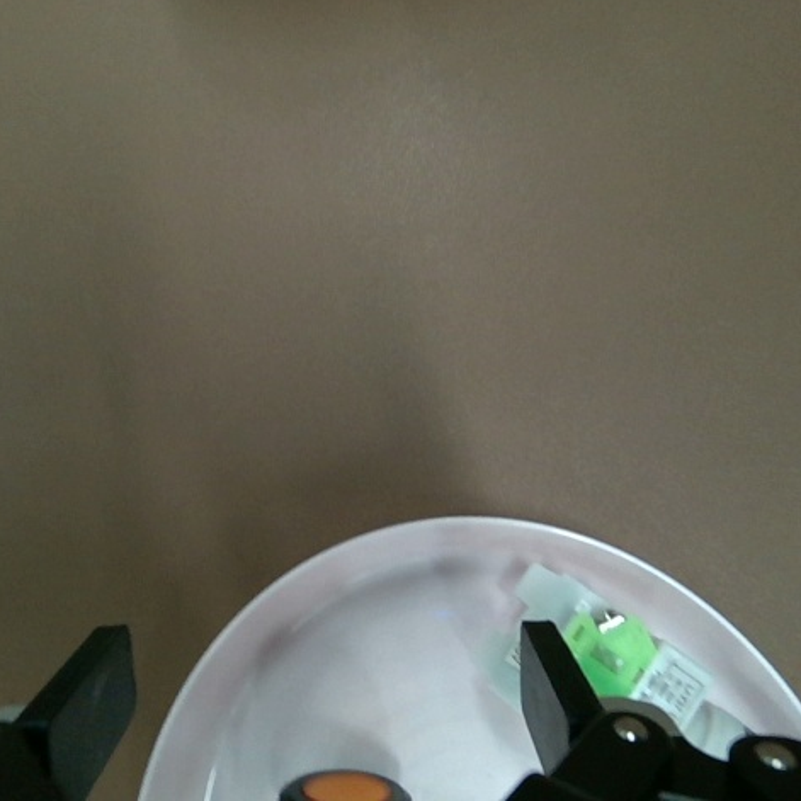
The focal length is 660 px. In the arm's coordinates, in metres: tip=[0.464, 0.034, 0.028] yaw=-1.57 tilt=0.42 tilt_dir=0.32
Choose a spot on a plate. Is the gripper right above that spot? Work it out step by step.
Plate: at (356, 669)
Going straight down, the gripper lands at: (347, 627)
Offset right in the image ≈ 0.002 m
Offset up in the image ≈ -0.012 m
Image right, in the arm's axes = (cos(yaw), sin(yaw)) = (cos(-1.57), sin(-1.57)) = (0.001, -1.000)
Image up, in the arm's axes = (-sin(yaw), cos(yaw)) = (1.000, 0.001)
Move = offset right × image right + offset up × image up = 0.002 × (0.001, -1.000) + (-0.012) × (1.000, 0.001) = (-0.012, -0.002) m
Target = tip + move = (0.464, 0.034) + (-0.012, -0.002) = (0.452, 0.032) m
Distance to move = √((-0.012)² + (-0.002)²) = 0.012 m
Lined up (within 0.02 m)? 0.012 < 0.02, so yes
